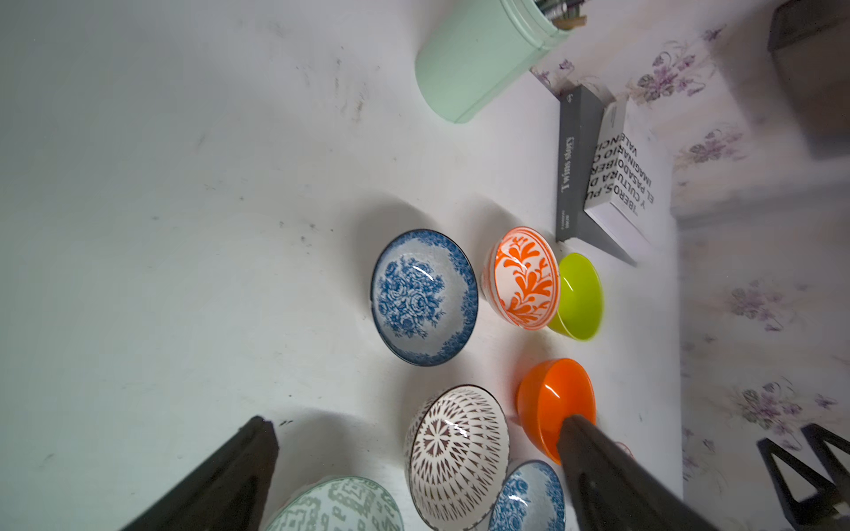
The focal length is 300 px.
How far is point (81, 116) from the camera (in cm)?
21.5
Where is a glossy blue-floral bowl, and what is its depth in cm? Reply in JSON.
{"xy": [423, 297], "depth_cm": 32.6}
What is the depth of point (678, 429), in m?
0.61
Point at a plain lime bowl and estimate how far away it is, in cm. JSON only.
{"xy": [577, 321], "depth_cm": 43.7}
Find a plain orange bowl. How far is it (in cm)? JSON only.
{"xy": [556, 388], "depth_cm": 39.6}
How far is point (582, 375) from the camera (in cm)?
37.8
